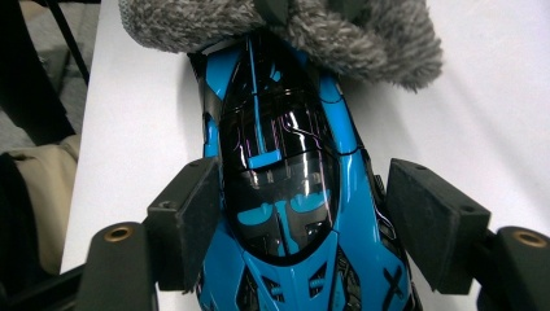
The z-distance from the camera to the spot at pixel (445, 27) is 210 millimetres.
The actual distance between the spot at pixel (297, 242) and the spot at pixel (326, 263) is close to 10 millimetres.
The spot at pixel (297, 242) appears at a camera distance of 80 millimetres.
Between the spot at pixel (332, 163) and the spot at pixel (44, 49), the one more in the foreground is the spot at pixel (332, 163).
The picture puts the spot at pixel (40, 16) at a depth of 1333 millimetres.
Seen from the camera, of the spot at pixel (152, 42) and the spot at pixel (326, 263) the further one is the spot at pixel (152, 42).
